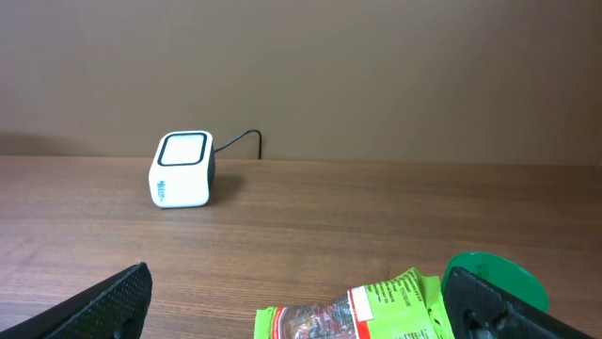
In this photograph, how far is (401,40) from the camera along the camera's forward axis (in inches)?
20.58

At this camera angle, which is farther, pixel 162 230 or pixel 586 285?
pixel 162 230

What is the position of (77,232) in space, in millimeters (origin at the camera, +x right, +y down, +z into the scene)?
(-312, 90, 428)

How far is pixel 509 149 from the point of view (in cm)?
59.2

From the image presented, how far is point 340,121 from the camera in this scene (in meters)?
0.599

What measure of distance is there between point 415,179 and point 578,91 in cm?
32.3

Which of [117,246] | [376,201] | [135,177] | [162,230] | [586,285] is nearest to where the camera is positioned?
[586,285]

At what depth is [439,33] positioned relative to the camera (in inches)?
20.20

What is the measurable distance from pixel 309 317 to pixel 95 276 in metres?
0.264

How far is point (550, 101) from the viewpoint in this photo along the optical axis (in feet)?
1.788

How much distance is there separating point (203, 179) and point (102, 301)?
0.406 metres

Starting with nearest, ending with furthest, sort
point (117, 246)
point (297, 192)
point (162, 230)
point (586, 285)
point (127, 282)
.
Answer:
point (127, 282), point (586, 285), point (117, 246), point (162, 230), point (297, 192)

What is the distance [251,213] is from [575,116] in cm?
60.7

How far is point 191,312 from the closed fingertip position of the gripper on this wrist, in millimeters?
259

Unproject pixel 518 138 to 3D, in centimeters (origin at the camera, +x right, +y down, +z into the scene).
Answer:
(42.4, -5.8, 58.1)

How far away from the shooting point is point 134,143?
663 mm

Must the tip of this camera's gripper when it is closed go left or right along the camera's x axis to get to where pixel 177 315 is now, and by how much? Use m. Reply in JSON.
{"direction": "left", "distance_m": 0.120}

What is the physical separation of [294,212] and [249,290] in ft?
0.515

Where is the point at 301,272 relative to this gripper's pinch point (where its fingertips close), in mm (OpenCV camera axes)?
(4, 84, 255)

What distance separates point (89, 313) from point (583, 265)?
1.574ft

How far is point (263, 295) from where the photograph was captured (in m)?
0.323

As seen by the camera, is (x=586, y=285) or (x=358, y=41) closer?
(x=586, y=285)

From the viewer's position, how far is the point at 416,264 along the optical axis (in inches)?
14.13

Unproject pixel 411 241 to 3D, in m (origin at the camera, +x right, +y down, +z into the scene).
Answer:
(0.148, 0.095, 0.396)

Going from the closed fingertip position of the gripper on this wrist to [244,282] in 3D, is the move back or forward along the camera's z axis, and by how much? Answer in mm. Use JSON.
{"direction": "forward", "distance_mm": 244}

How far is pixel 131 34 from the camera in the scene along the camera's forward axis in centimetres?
55.9
